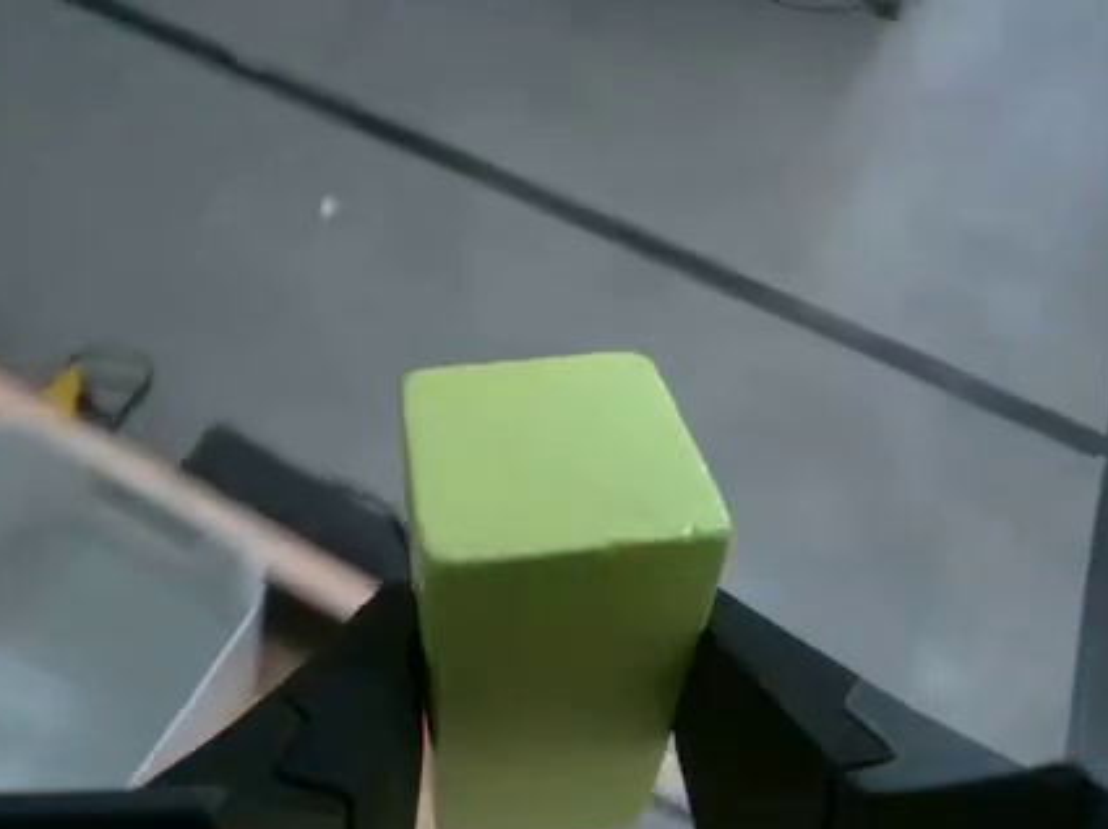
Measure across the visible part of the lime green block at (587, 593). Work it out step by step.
Actual size: about 2.8 cm
Opposite edges: (420, 608), (714, 583)
Size in the image = sqrt((714 - 420)^2 + (608 - 583)^2) = 295 px
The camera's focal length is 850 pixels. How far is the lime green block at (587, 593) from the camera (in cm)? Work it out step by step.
Depth = focal length * actual size / size in the image = 850 * 2.8 / 295 = 8.1 cm
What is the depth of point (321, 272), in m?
1.698
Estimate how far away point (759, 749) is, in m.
0.072
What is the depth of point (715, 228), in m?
1.900
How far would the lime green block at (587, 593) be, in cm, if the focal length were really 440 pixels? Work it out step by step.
Depth = focal length * actual size / size in the image = 440 * 2.8 / 295 = 4.2 cm
